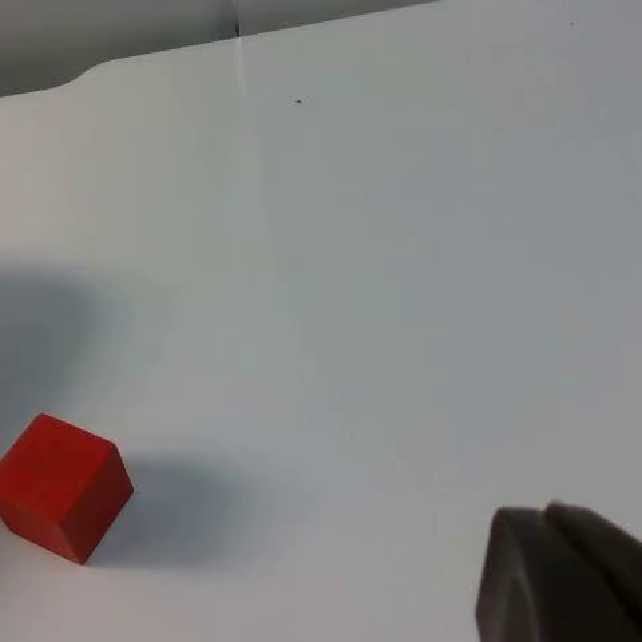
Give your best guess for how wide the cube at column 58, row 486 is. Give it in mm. 65 millimetres
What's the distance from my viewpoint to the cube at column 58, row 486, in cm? 39.3 centimetres
